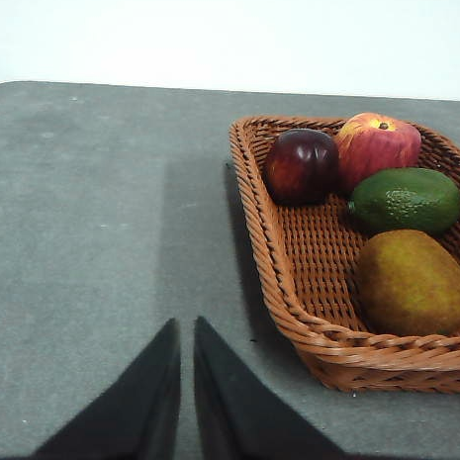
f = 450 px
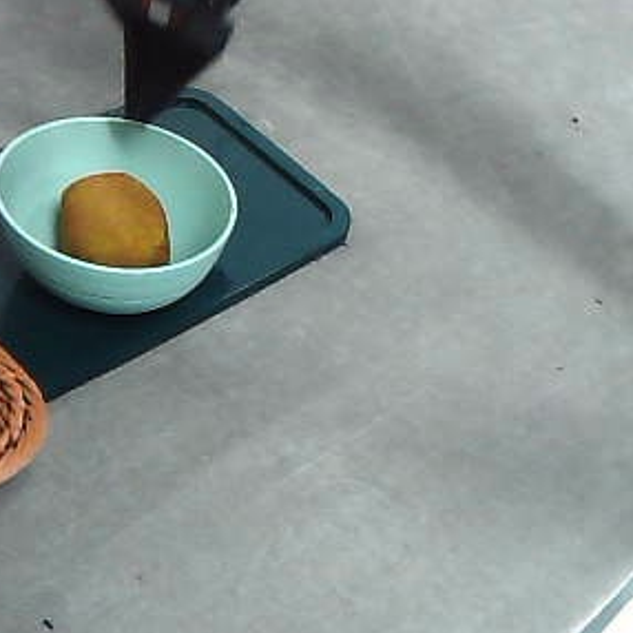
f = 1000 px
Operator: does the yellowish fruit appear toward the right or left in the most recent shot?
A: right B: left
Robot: B: left
